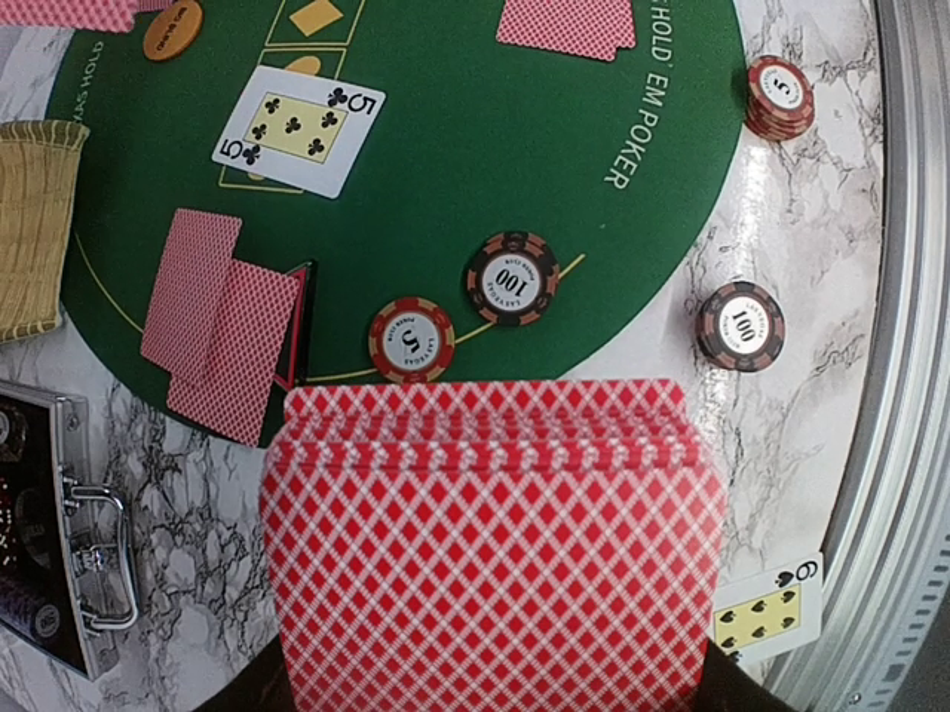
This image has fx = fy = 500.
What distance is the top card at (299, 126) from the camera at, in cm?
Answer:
23.5 cm
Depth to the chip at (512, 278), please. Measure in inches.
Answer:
8.8 in
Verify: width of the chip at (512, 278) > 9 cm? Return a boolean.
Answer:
false
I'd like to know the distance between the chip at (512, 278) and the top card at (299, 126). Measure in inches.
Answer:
5.6 in
